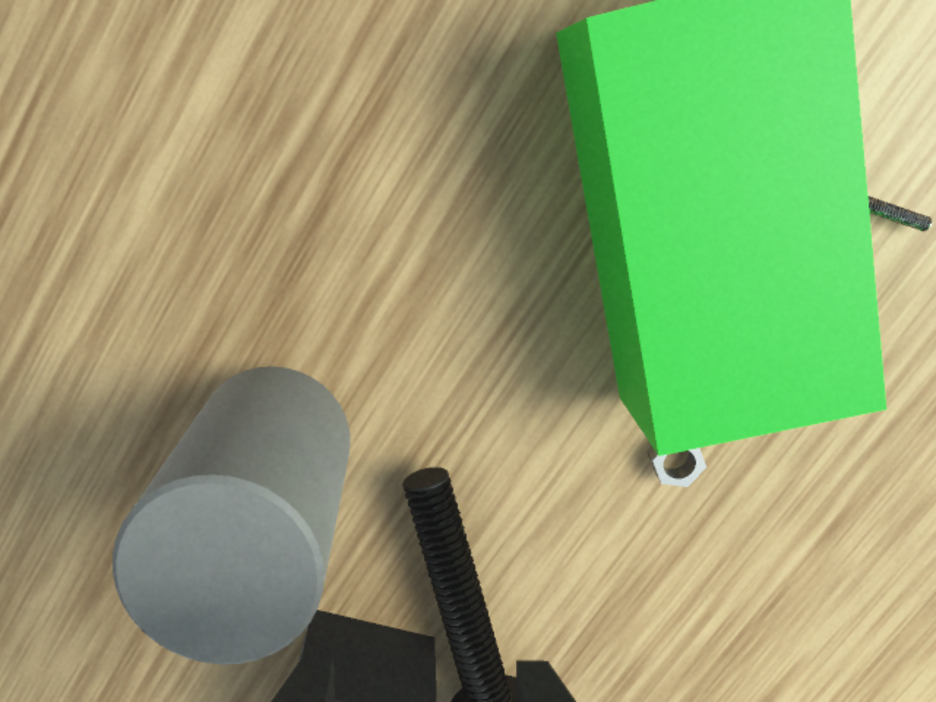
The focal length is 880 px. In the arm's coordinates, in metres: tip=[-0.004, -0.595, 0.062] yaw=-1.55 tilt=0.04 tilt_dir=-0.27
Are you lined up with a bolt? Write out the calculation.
Bolt: at (457, 588)
Spot straight below the gripper: (421, 450)
Error right in the picture ≈ 0.006 m
Error up in the picture ≈ -0.025 m
Picture right, in the arm's axes = (cos(yaw), sin(yaw)) = (cos(-1.55), sin(-1.55)) = (0.021, -1.000)
Picture up, in the arm's axes = (-sin(yaw), cos(yaw)) = (1.000, 0.021)
Move = error right × picture right + error up × picture up = 0.006 × (0.021, -1.000) + (-0.025) × (1.000, 0.021) = (-0.025, -0.007) m
New position = tip + move = (-0.004, -0.595) + (-0.025, -0.007) = (-0.029, -0.602) m
Distance to move = √((-0.025)² + (-0.007)²) = 0.026 m
Lined up (within 0.02 m)? 0.026 ≥ 0.02, so no
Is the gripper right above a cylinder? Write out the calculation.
Cylinder: at (239, 521)
Spot straight below the gripper: (421, 450)
Error right in the picture ≈ -0.027 m
Error up in the picture ≈ 0.012 m (as if seen from straight overhead; perspective puts the point's pixel below the landing spot)
Picture right, in the arm's axes = (cos(yaw), sin(yaw)) = (cos(-1.55), sin(-1.55)) = (0.021, -1.000)
Picture up, in the arm's axes = (-sin(yaw), cos(yaw)) = (1.000, 0.021)
Move = error right × picture right + error up × picture up = -0.027 × (0.021, -1.000) + 0.012 × (1.000, 0.021) = (0.011, 0.027) m
New position = tip + move = (-0.004, -0.595) + (0.011, 0.027) = (0.007, -0.568) m
Distance to move = √(0.011² + 0.027²) = 0.029 m
Lined up (within 0.02 m)? 0.029 ≥ 0.02, so no
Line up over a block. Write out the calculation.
Block: at (729, 214)
Spot straight below the gripper: (421, 450)
Error right in the picture ≈ 0.048 m
Error up in the picture ≈ 0.053 m
Picture right, in the arm's axes = (cos(yaw), sin(yaw)) = (cos(-1.55), sin(-1.55)) = (0.021, -1.000)
Picture up, in the arm's axes = (-sin(yaw), cos(yaw)) = (1.000, 0.021)
Move = error right × picture right + error up × picture up = 0.048 × (0.021, -1.000) + 0.053 × (1.000, 0.021) = (0.054, -0.047) m
New position = tip + move = (-0.004, -0.595) + (0.054, -0.047) = (0.050, -0.642) m
Distance to move = √(0.054² + (-0.047)²) = 0.072 m
Lined up before the move (within 0.02 m)? 0.072 ≥ 0.02, so no
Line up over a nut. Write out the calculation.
Nut: at (680, 473)
Spot straight below the gripper: (421, 450)
Error right in the picture ≈ 0.054 m
Error up in the picture ≈ -0.004 m
Picture right, in the arm's axes = (cos(yaw), sin(yaw)) = (cos(-1.55), sin(-1.55)) = (0.021, -1.000)
Picture up, in the arm's axes = (-sin(yaw), cos(yaw)) = (1.000, 0.021)
Move = error right × picture right + error up × picture up = 0.054 × (0.021, -1.000) + (-0.004) × (1.000, 0.021) = (-0.003, -0.054) m
New position = tip + move = (-0.004, -0.595) + (-0.003, -0.054) = (-0.007, -0.649) m
Distance to move = √((-0.003)² + (-0.054)²) = 0.054 m
Lined up before the move (within 0.02 m)? 0.054 ≥ 0.02, so no
